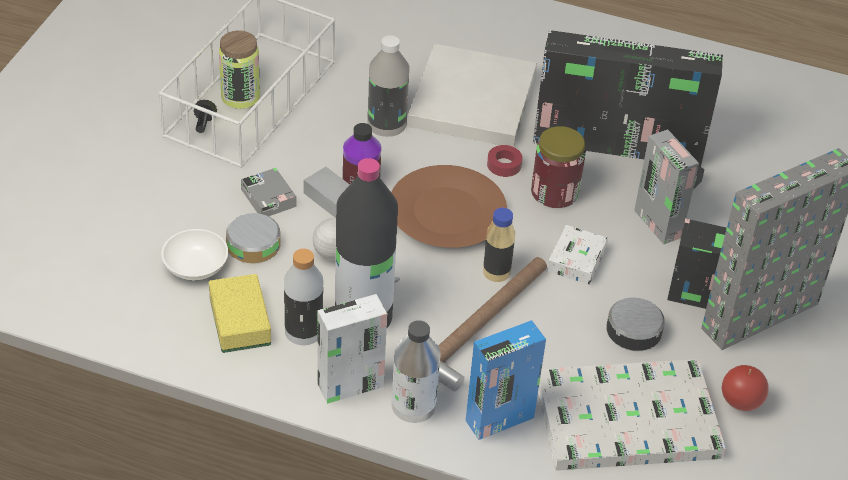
Input: How far back from the lens is the can at pixel (253, 238) (m)?
Output: 2.57 m
Input: which is deeper the bottle at pixel (415, 374) or point (157, 466)
Output: point (157, 466)
Input: By how much does the camera's distance to point (333, 5) exceed its distance to point (627, 333) (m)?
Output: 0.58 m
Input: Tell me the distance between the camera and the box at pixel (696, 263). Measure in m.
Output: 2.50 m
Input: Depth estimate for point (53, 256), please. Measure in m.
Output: 2.57 m
Input: What distance separates the bottle at pixel (415, 374) from the can at pixel (253, 238) (m)?
Output: 0.42 m
Input: Looking at this photo, what's the depth of point (797, 121) (m)?
Output: 2.88 m
